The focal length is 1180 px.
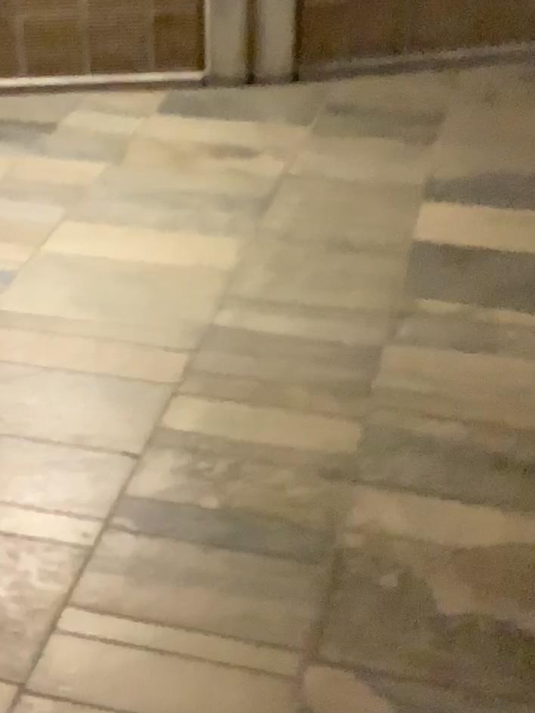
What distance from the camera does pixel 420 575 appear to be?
7.57ft

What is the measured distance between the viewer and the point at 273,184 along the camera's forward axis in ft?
12.6

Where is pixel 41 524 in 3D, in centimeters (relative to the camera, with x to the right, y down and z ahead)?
(-46, 34, 241)

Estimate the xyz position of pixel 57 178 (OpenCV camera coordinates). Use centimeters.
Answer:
(-70, -59, 387)

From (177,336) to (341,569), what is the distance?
922 millimetres

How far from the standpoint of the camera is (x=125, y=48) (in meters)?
4.55

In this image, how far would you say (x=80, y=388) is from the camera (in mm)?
2825

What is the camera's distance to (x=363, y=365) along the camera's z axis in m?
2.93

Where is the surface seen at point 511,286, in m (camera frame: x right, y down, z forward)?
(0.66, -0.19, 3.27)

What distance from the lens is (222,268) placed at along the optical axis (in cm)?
335

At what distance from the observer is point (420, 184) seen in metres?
3.87

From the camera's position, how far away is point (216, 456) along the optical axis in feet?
8.57

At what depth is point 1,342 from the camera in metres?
2.99
